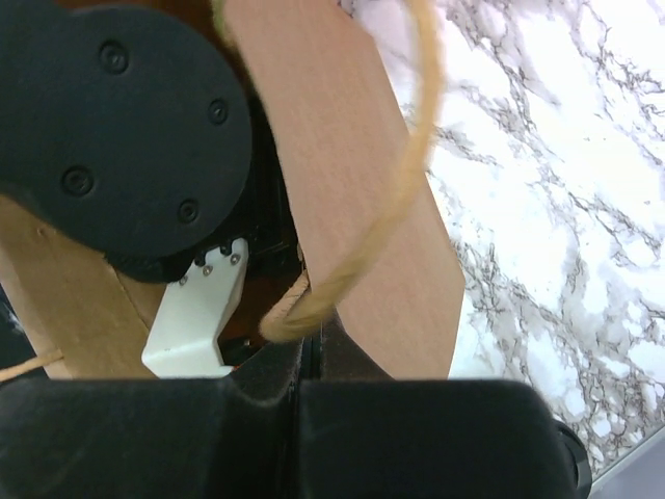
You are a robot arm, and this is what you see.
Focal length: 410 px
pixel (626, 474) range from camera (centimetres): 50.0
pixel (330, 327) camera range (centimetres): 11.0
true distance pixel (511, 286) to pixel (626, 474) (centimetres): 28.7
